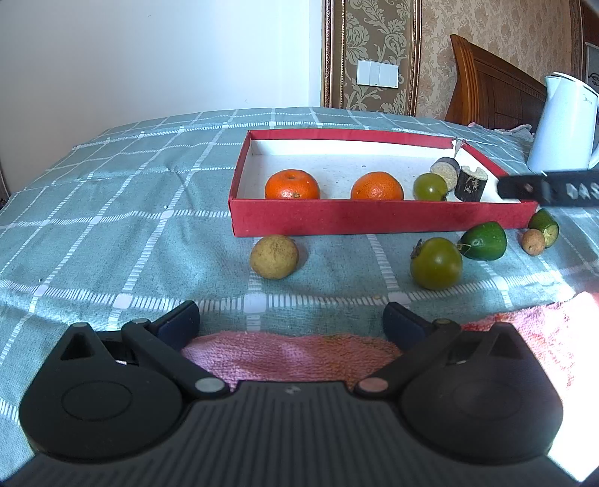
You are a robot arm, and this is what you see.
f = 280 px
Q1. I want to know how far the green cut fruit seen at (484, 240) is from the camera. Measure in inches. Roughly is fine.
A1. 7 in

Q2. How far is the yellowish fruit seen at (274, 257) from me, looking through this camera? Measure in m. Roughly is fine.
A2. 0.17 m

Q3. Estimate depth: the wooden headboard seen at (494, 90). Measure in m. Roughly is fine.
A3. 0.92 m

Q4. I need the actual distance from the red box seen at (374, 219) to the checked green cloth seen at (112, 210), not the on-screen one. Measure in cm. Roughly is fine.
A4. 26 cm

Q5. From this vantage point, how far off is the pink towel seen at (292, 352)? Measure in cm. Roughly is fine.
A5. 12 cm

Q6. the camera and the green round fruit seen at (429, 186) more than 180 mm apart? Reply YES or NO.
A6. YES

